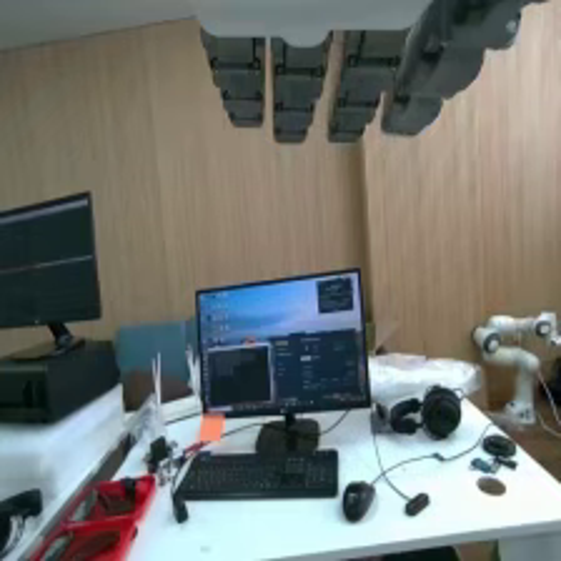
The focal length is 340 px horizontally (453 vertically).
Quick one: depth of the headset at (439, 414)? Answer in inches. roughly 40.1 in
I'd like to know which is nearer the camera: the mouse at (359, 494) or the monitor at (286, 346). the mouse
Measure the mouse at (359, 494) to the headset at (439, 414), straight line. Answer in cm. roughly 36.4 cm
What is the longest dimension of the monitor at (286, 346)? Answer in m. roughly 0.535 m
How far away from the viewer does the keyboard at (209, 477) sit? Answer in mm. roughly 973 mm
